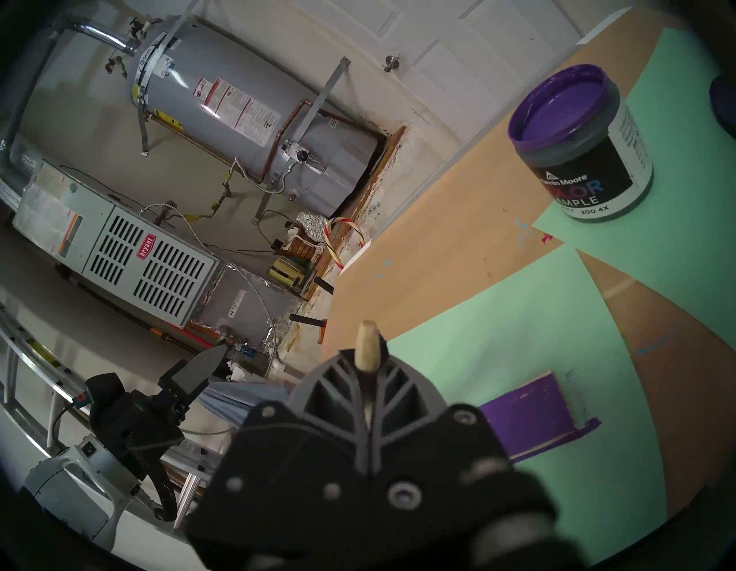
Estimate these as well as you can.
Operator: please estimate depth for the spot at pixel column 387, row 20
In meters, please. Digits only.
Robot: 1.023
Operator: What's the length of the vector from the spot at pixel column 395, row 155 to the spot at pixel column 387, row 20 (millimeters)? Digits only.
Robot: 643
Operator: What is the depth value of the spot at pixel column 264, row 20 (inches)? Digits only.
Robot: 48.3
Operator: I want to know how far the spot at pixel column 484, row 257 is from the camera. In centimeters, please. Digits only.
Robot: 24.6
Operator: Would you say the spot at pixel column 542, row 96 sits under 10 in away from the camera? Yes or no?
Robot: Yes.
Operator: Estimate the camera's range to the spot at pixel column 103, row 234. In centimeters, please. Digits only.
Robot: 102.4
